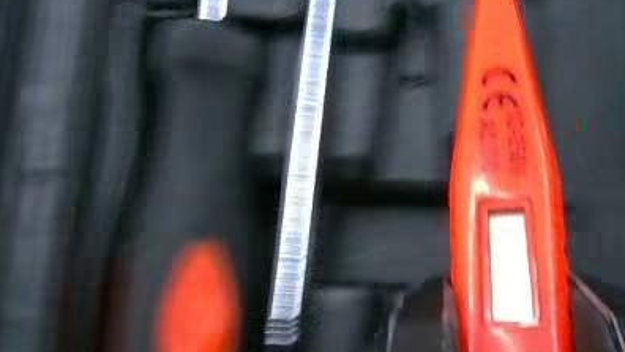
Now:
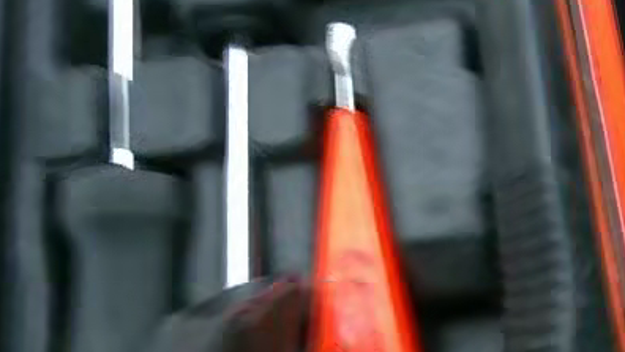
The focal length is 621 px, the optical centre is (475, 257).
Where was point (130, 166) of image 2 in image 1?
[220, 23]
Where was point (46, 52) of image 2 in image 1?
out of view
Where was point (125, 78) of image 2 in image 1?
out of view
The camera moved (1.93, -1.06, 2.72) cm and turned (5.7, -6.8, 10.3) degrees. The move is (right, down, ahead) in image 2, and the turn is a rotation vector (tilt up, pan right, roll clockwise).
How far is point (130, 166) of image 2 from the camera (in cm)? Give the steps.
Match in image 1: (220, 23)
Lens distortion: small
Corrected for the turn = (220, 23) rotated by (-5.7, 6.8, -10.3) degrees = (279, 138)
Shift in x = 279 - 130 = 149 px
Pixels from centre = 279 - 475 = -196 px
Depth = (focal length * move right - pixels from centre * move ahead) / shift = (621 * 1.93 - (-196) * 2.72) / 149 = (1198.53 - (-533.12)) / 149 = 1731.65 / 149 = 11.6 cm
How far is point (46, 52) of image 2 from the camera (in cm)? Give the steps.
Match in image 1: out of view, so can't triangulate
Estimated depth: about 12.3 cm
